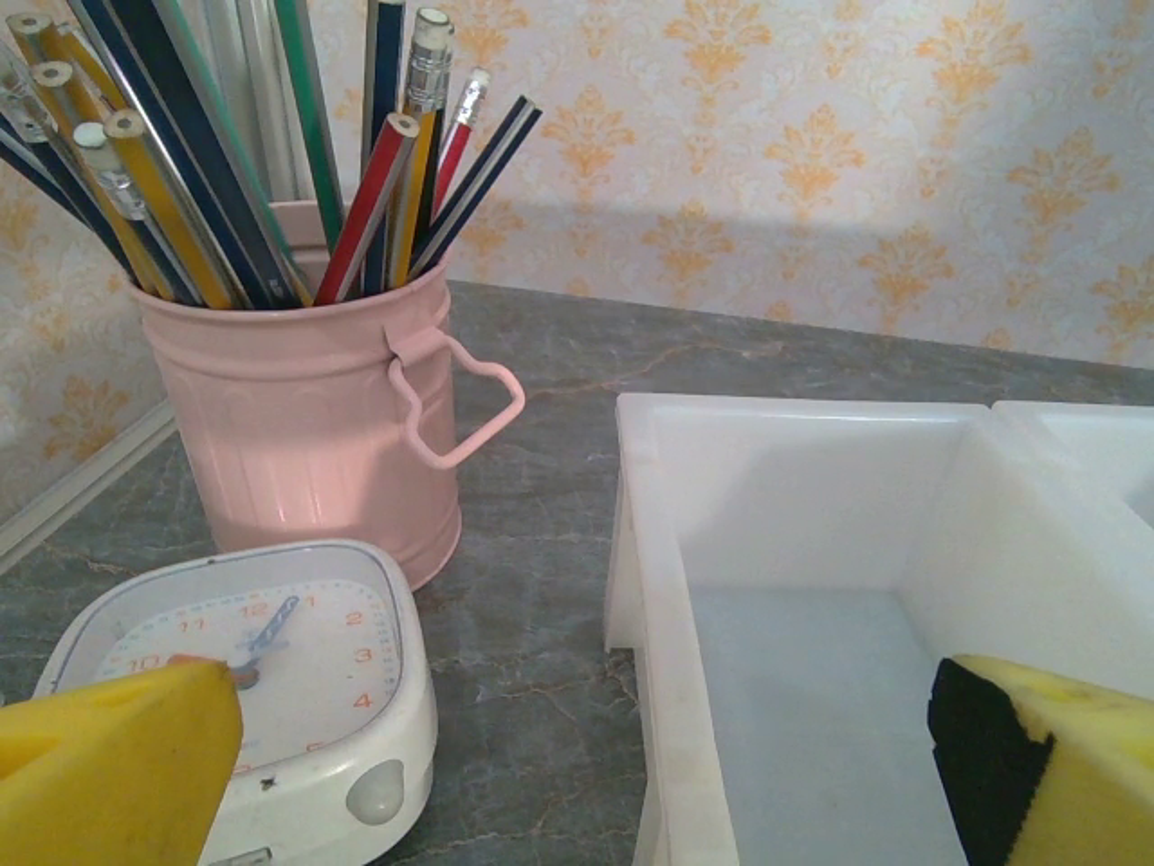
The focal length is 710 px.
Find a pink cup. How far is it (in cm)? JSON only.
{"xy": [314, 414], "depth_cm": 19.8}
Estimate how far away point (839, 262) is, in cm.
46.2
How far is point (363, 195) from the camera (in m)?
0.158
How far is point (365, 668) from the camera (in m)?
0.184
